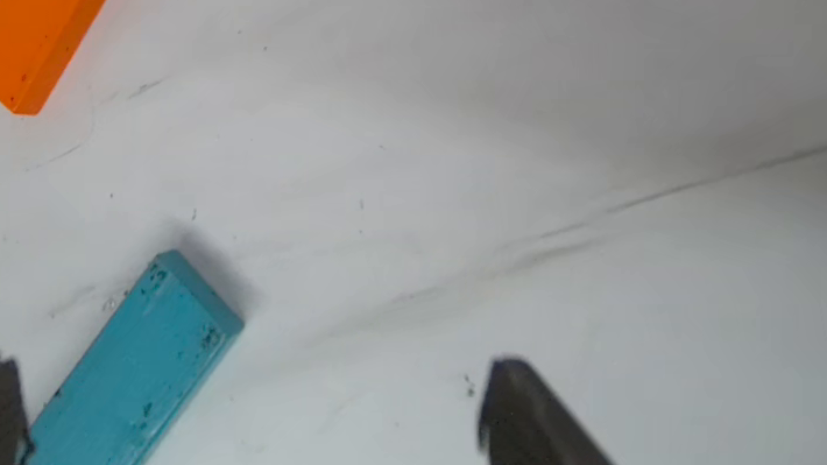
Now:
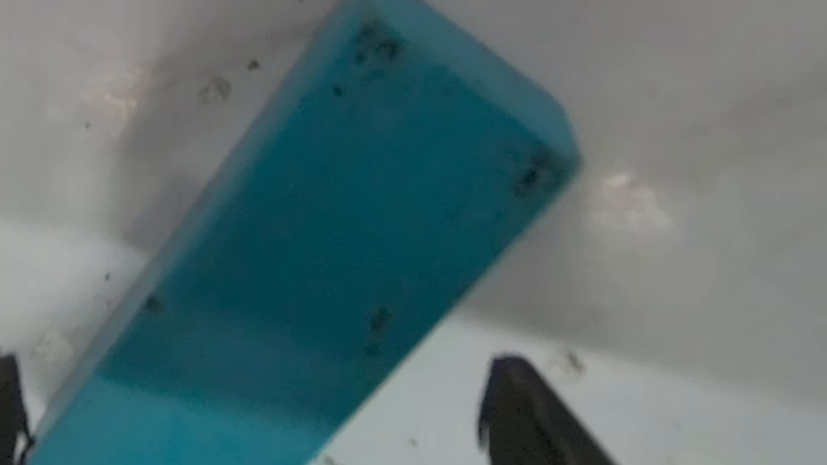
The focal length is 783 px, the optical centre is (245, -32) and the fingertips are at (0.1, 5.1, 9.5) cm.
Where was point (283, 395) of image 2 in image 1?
[106, 446]
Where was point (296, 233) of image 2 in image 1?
[115, 354]
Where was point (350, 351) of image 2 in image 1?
[134, 426]
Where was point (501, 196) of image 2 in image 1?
[197, 347]
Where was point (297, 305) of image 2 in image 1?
[111, 392]
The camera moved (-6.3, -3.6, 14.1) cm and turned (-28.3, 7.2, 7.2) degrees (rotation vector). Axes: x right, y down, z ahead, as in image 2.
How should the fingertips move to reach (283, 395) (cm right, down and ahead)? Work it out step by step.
Same point in image 1: (106, 446)
Lens distortion: small, but non-square pixels can throw off triangulation
Depth by eye ≈ 9.7 cm
Right of the camera ≈ 0.5 cm
Down from the camera ≈ 5.0 cm
From the fingertips = (right, down, depth) - fingertips = (0.5, 5.0, 9.7) - (0.1, 5.1, 9.5) = (0.4, -0.1, 0.2) cm
Between the fingers? yes
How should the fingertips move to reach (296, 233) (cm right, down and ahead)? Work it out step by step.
Same point in image 1: (115, 354)
Lens distortion: small, but non-square pixels can throw off triangulation
Depth by eye ≈ 9.0 cm
Right of the camera ≈ 0.6 cm
Down from the camera ≈ 2.9 cm
From the fingertips = (right, down, depth) - fingertips = (0.6, 2.9, 9.0) - (0.1, 5.1, 9.5) = (0.5, -2.2, -0.5) cm
Between the fingers? no
